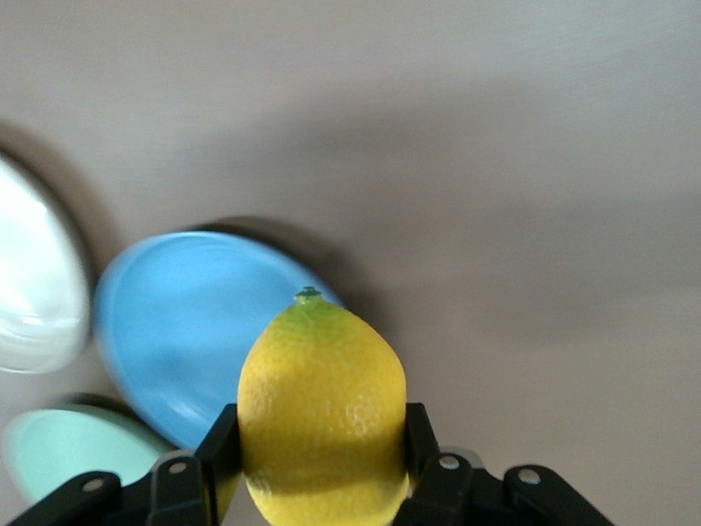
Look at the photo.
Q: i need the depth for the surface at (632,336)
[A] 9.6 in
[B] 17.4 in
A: [A]
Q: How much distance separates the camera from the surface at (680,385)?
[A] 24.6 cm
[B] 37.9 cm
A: [A]
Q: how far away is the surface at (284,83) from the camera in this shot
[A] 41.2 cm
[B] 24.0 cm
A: [B]
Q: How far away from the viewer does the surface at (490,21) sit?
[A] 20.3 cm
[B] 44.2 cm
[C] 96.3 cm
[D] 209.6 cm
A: [A]
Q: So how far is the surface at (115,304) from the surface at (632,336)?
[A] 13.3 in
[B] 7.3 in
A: [A]
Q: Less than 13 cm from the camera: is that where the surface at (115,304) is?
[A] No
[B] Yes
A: [A]
